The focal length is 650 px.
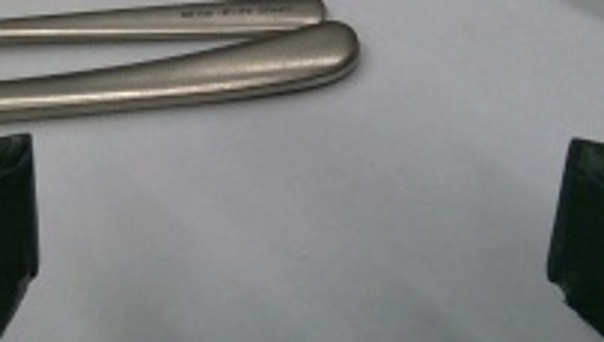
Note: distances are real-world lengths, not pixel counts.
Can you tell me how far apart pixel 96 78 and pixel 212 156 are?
0.122ft

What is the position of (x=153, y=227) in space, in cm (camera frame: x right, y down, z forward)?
(-3.2, 1.2, 13.6)

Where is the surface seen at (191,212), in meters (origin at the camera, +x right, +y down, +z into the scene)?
(-0.024, 0.009, 0.138)

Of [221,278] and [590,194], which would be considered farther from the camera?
[221,278]

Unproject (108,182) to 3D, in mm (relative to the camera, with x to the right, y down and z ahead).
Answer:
(-44, 3, 143)

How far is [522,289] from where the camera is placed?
0.129m

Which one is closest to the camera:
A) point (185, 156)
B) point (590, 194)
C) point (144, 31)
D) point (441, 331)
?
point (590, 194)

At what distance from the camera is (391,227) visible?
0.136m

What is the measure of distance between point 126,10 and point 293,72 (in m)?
0.052

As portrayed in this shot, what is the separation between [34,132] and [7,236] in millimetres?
88

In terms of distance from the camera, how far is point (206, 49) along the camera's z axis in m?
0.160

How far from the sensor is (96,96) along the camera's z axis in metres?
0.153

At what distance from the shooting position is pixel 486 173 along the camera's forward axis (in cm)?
14.3

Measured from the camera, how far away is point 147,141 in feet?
0.489

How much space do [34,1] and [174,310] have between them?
106mm

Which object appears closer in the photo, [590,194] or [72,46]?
[590,194]

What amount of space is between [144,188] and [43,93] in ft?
0.127

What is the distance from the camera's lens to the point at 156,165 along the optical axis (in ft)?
0.476

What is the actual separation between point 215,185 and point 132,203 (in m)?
0.019

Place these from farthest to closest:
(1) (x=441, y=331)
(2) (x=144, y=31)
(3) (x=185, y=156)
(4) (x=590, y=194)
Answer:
(2) (x=144, y=31) > (3) (x=185, y=156) > (1) (x=441, y=331) > (4) (x=590, y=194)

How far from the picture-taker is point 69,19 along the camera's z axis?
0.169 metres

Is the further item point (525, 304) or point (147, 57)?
point (147, 57)

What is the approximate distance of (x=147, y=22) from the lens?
168 mm
